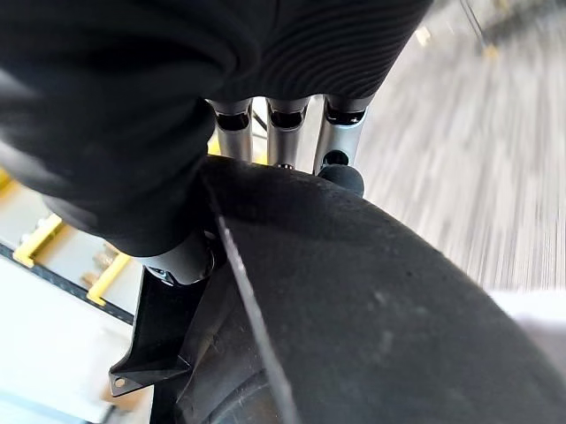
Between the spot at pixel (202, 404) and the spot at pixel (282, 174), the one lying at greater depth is the spot at pixel (202, 404).
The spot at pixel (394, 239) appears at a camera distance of 70 millimetres.
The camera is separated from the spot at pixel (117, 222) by 71 millimetres.
